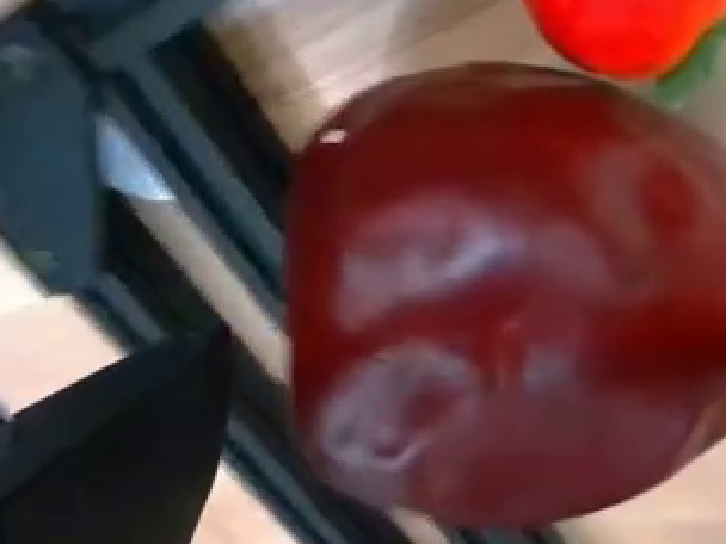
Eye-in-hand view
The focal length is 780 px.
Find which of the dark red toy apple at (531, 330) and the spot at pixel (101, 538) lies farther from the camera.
the dark red toy apple at (531, 330)

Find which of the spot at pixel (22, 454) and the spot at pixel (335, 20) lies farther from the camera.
the spot at pixel (335, 20)

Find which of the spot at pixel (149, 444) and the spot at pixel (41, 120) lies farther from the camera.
the spot at pixel (41, 120)

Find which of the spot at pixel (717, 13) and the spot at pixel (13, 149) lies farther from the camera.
the spot at pixel (13, 149)

